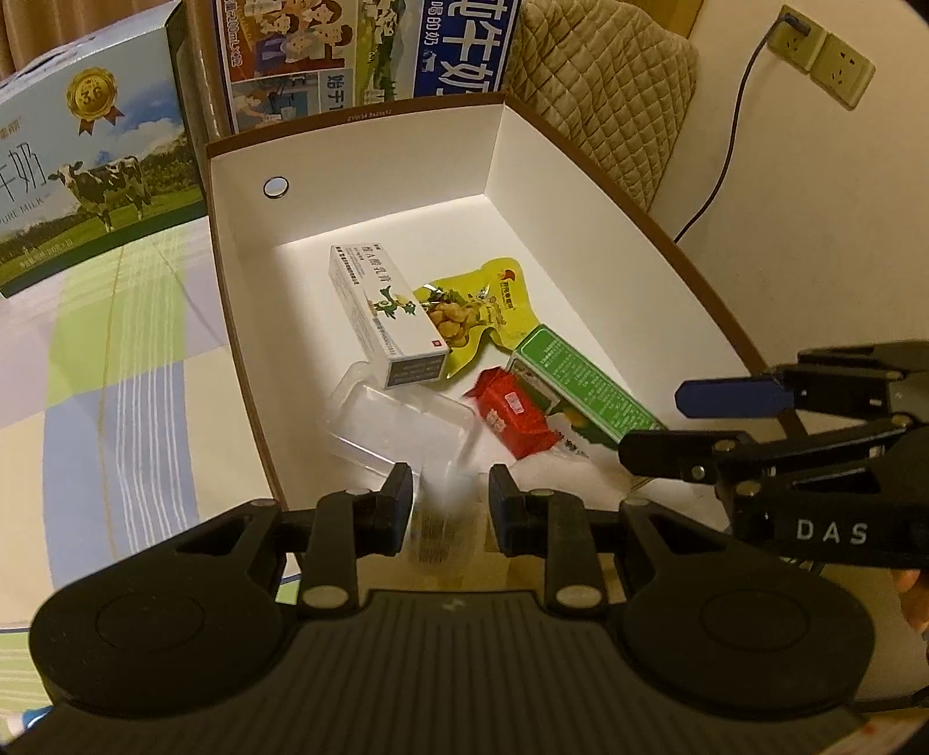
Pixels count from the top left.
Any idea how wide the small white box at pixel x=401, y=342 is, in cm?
roughly 4.5 centimeters
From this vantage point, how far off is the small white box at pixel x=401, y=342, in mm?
Its depth is about 246 millimeters.
